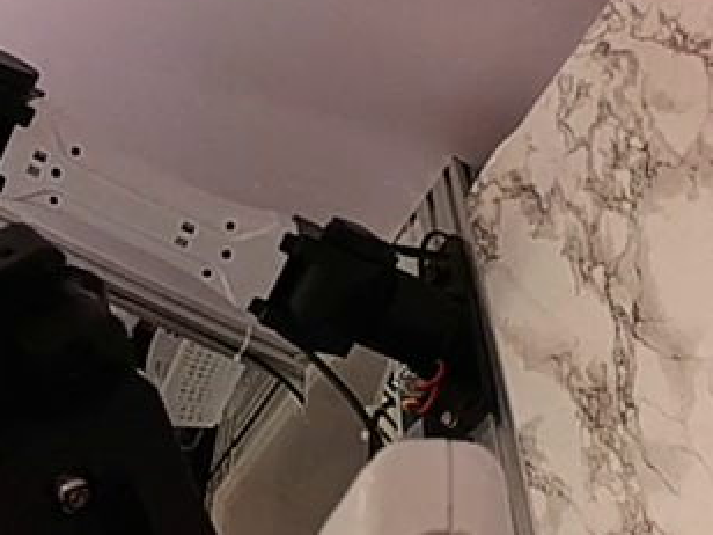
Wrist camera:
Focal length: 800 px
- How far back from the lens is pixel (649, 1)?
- 52.8cm.
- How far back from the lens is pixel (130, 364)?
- 14.2cm.
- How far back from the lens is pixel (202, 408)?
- 109.7cm.
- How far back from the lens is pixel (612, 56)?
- 54.9cm.
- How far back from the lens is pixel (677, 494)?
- 32.4cm.
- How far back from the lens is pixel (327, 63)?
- 69.3cm.
